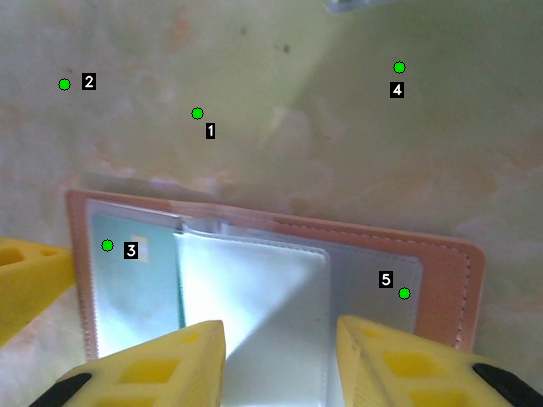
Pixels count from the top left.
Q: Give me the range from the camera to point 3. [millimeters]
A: 144 mm
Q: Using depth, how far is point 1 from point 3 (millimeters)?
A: 73 mm
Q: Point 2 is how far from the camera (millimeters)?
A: 150 mm
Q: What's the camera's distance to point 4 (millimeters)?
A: 88 mm
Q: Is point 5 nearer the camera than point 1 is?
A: Yep
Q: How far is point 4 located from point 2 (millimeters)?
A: 146 mm
